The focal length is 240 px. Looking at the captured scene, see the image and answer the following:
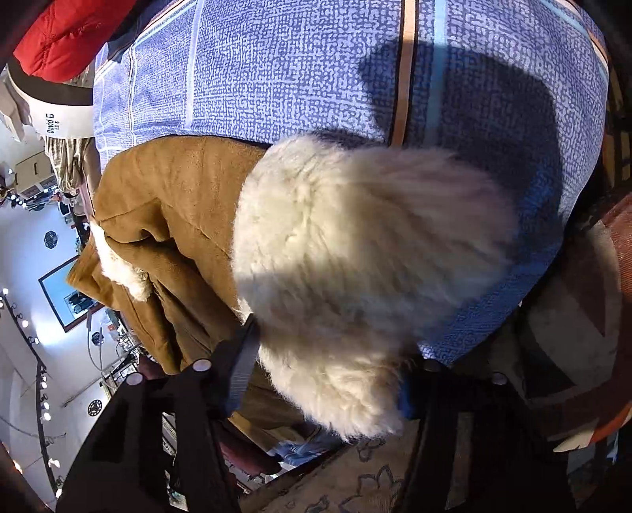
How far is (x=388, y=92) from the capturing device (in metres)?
0.08

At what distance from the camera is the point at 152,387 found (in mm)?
65

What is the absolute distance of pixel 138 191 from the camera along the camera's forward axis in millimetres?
207

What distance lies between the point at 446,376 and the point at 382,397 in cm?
2.5

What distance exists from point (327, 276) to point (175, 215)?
18.8cm

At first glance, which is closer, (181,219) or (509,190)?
(509,190)

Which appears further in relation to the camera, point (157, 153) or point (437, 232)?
point (157, 153)

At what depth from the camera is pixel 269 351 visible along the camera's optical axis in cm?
10.8

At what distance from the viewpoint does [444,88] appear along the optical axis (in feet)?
0.22

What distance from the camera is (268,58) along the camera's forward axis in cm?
9.5

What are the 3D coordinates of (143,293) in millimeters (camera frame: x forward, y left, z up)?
(307, 265, -58)

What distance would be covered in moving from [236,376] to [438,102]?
128 millimetres

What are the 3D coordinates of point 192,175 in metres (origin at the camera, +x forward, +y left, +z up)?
(0.167, 0.096, 0.064)

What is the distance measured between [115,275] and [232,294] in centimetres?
28.0

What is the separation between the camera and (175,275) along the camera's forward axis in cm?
21.1

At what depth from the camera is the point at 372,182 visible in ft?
0.27

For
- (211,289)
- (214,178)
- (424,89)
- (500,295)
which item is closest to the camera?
(424,89)

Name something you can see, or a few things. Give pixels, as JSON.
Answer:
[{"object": "patterned rug", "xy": [355, 481]}]
